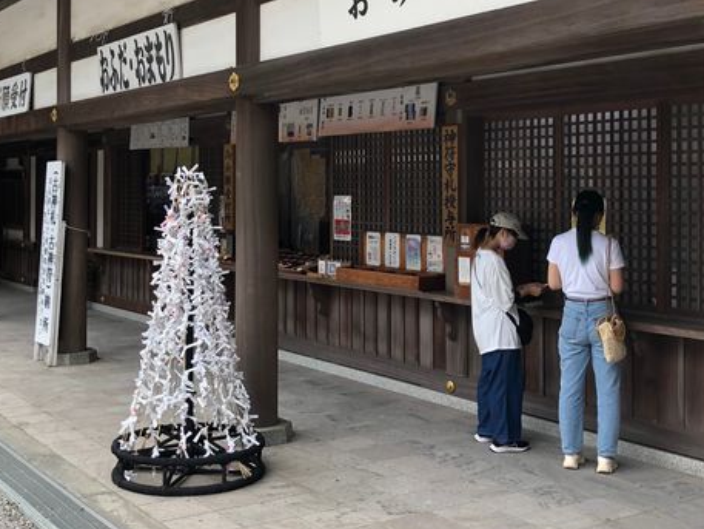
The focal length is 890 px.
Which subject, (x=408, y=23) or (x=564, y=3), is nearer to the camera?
(x=564, y=3)

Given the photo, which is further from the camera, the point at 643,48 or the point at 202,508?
the point at 202,508

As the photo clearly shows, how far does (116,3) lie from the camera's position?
8.63m

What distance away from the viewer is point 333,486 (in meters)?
5.87

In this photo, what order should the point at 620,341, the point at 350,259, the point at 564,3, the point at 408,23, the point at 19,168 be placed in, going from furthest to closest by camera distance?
the point at 19,168
the point at 350,259
the point at 620,341
the point at 408,23
the point at 564,3

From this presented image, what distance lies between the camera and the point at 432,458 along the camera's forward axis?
21.3 feet

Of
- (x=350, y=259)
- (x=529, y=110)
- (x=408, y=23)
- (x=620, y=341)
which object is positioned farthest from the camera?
(x=350, y=259)

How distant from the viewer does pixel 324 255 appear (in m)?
10.1

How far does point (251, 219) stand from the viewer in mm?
6603

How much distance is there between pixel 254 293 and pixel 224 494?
1565 mm

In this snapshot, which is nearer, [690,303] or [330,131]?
[690,303]

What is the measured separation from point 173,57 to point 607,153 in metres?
3.65

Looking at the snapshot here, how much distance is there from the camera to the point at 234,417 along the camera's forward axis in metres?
5.93

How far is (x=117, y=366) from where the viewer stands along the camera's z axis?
10029 mm

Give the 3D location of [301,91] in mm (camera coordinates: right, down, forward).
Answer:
(-341, -1155, 5912)

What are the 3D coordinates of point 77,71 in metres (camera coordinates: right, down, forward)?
(-2.96, -2.08, 9.47)

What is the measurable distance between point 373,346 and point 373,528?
4.04m

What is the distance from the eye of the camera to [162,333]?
577 centimetres

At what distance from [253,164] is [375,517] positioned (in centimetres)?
265

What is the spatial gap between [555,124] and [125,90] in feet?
13.0

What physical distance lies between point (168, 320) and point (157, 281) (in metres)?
0.27

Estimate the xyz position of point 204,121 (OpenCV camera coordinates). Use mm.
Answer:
(-1878, -1818, 11205)

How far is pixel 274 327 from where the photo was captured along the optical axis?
684 centimetres
